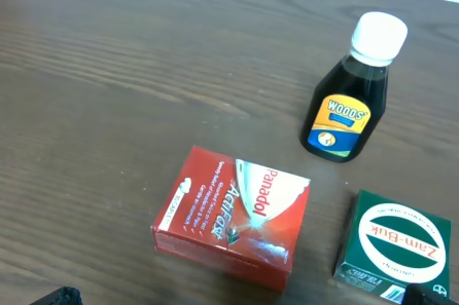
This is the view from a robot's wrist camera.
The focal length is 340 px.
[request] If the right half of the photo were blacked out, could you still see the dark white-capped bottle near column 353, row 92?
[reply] no
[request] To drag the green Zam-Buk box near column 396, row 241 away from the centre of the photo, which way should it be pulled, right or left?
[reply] right
